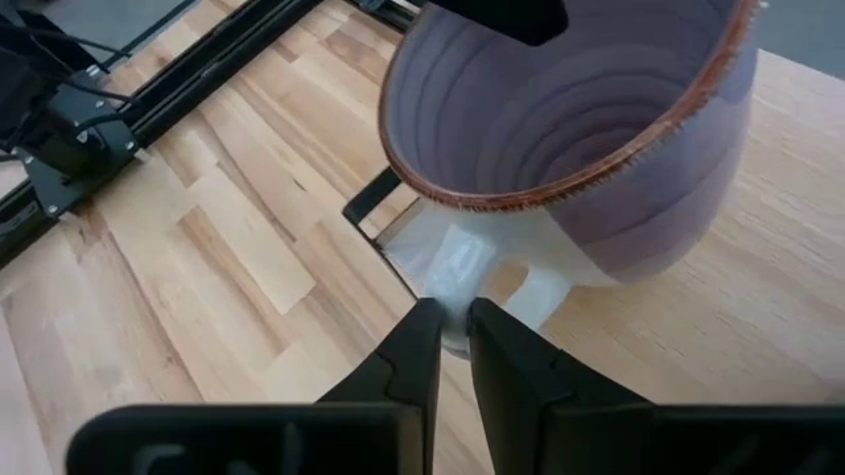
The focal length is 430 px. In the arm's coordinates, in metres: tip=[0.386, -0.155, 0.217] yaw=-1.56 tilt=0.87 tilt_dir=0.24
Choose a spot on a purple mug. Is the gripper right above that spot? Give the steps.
Purple mug: at (564, 140)
Where the gripper would land: (517, 409)
Gap right in the image ≈ 0.036 m
Gap up in the image ≈ 0.073 m
Image right, in the arm's axes = (cos(yaw), sin(yaw)) = (cos(-1.56), sin(-1.56)) = (0.011, -1.000)
Image up, in the arm's axes = (-sin(yaw), cos(yaw)) = (1.000, 0.011)
Move = gap right · image right + gap up · image up = 0.036 · (0.011, -1.000) + 0.073 · (1.000, 0.011) = (0.073, -0.035) m
Target = tip + move = (0.386, -0.155) + (0.073, -0.035) = (0.459, -0.190) m
Distance to move = √(0.073² + (-0.035)²) = 0.081 m
Lined up (within 0.02 m)? 0.081 ≥ 0.02, so no
